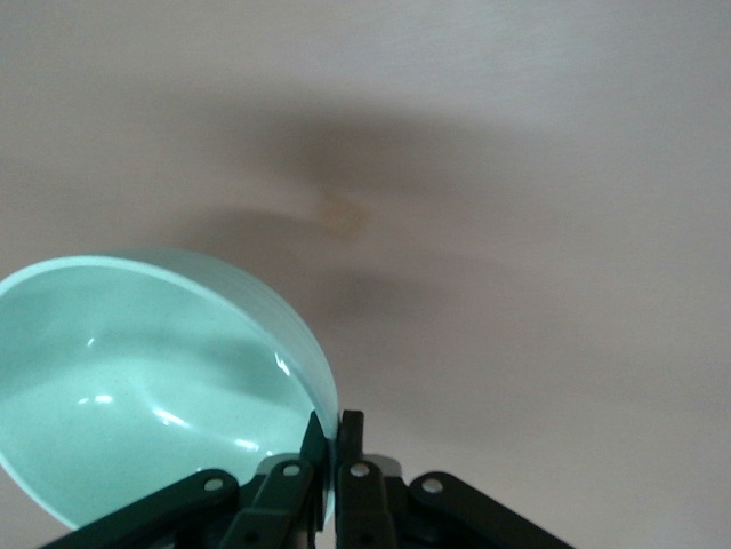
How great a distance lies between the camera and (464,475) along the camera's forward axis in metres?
0.320

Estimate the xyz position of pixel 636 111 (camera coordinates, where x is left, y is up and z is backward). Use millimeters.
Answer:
(-131, 81, -214)

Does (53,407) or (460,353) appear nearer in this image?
(53,407)

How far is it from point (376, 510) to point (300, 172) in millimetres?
185

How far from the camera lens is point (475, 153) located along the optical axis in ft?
0.751

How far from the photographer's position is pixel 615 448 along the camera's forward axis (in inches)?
11.76

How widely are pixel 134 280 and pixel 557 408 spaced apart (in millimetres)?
261

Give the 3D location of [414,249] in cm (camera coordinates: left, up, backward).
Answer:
(-2.6, 1.5, -25.3)

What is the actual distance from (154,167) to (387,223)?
135 mm

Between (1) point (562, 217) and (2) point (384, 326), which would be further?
(2) point (384, 326)

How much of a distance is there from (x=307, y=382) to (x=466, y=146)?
6.02 inches

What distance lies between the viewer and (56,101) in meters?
0.237

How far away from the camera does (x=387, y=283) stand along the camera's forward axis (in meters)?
0.263

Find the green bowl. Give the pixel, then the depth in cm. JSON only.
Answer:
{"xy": [149, 383], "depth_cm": 18.7}

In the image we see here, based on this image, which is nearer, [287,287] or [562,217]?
[562,217]

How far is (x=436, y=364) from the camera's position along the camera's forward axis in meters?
0.283

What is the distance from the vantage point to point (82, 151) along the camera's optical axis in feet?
0.810

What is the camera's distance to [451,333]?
273 millimetres
